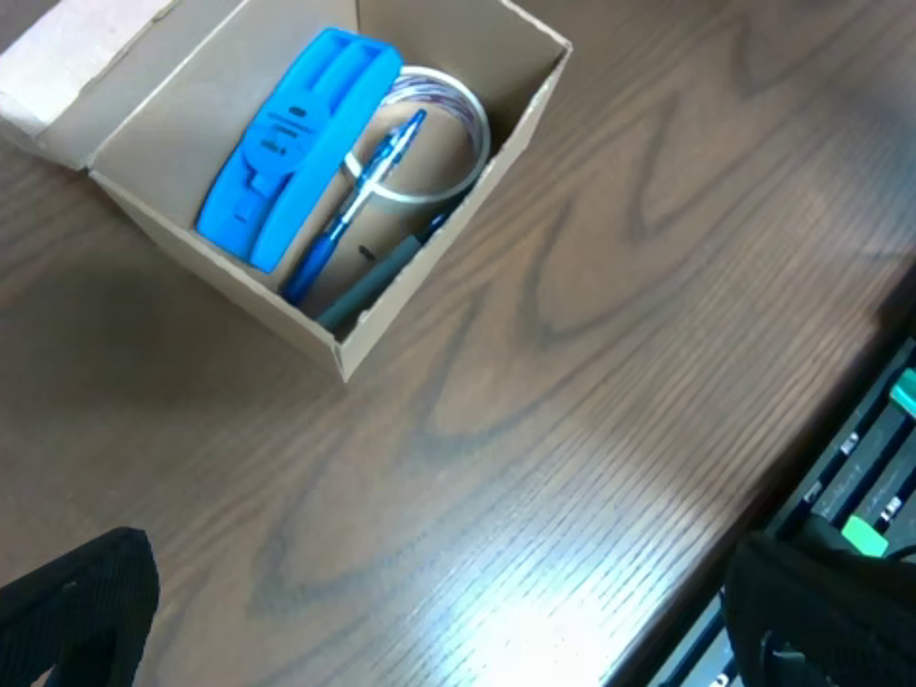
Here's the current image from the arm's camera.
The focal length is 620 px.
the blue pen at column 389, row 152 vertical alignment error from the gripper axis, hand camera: Up: 1.5 centimetres.
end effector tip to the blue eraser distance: 29.4 centimetres.
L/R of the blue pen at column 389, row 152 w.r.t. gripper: Left.
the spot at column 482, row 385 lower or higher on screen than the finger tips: Higher.
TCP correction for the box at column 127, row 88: Left: 13.9 centimetres / up: 5.4 centimetres.
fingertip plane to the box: 23.2 centimetres.
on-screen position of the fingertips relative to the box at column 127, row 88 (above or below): Below.
